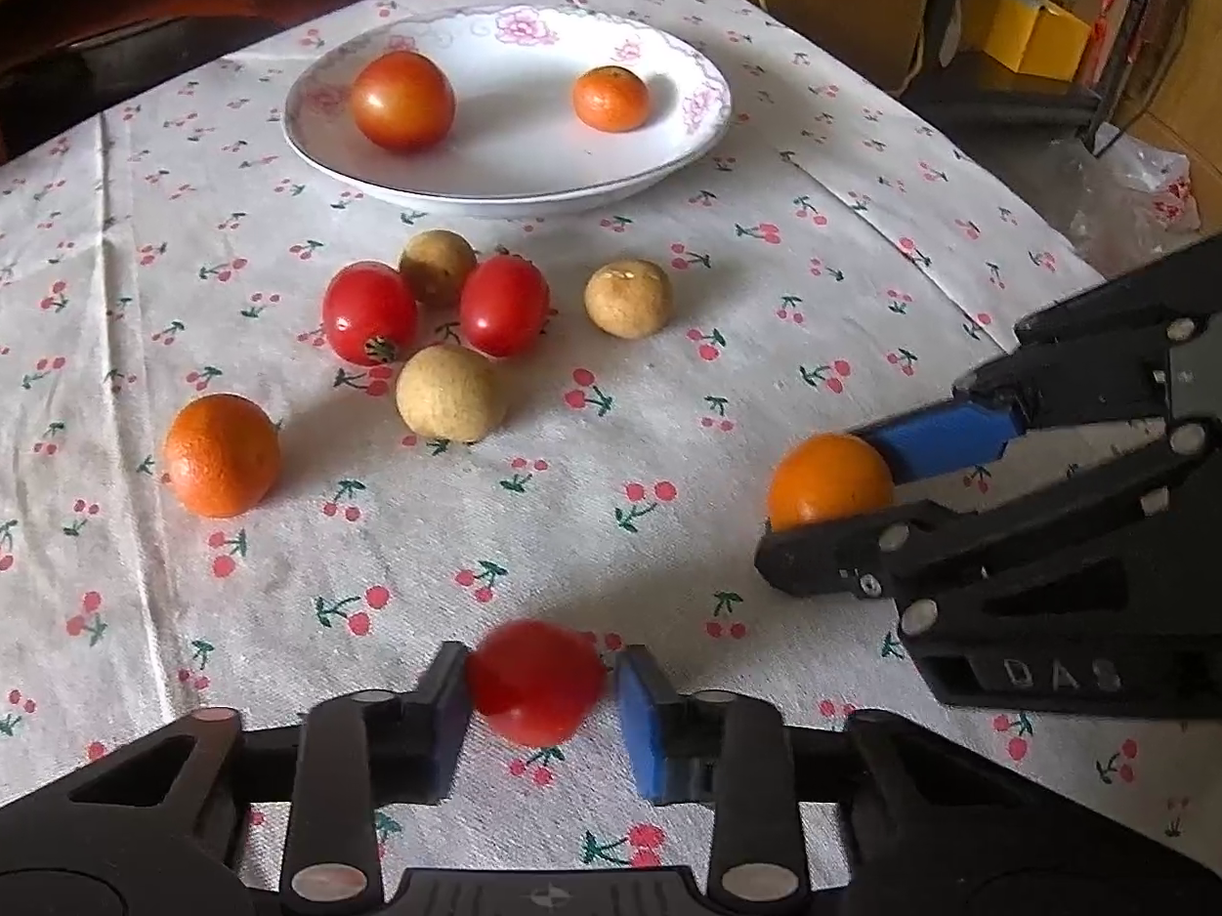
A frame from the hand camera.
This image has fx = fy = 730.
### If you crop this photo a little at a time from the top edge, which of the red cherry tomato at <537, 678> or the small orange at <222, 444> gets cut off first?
The small orange

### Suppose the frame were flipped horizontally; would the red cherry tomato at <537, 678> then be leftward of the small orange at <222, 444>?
Yes

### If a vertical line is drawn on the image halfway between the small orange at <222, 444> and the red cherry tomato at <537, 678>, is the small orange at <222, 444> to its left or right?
Left

